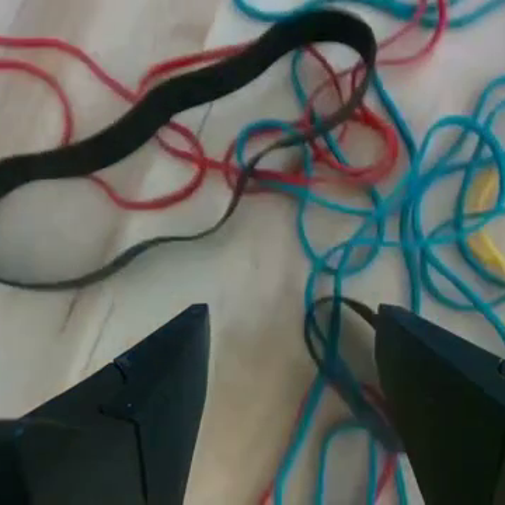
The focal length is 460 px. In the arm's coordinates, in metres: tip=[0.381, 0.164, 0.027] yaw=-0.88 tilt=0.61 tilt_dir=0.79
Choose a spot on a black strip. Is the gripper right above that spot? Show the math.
Black strip: at (205, 84)
Going straight down, the gripper lands at: (297, 338)
Offset right in the picture ≈ -0.032 m
Offset up in the picture ≈ 0.088 m
Picture right, in the arm's axes = (cos(yaw), sin(yaw)) = (cos(-0.88), sin(-0.88)) = (0.637, -0.771)
Picture up, in the arm's axes = (-sin(yaw), cos(yaw)) = (0.771, 0.637)
Move = offset right × picture right + offset up × picture up = -0.032 × (0.637, -0.771) + 0.088 × (0.771, 0.637) = (0.047, 0.081) m
Goal = tip + move = (0.381, 0.164) + (0.047, 0.081) = (0.428, 0.245) m
Distance to move = √(0.047² + 0.081²) = 0.094 m
Lined up (within 0.02 m)? 0.094 ≥ 0.02, so no
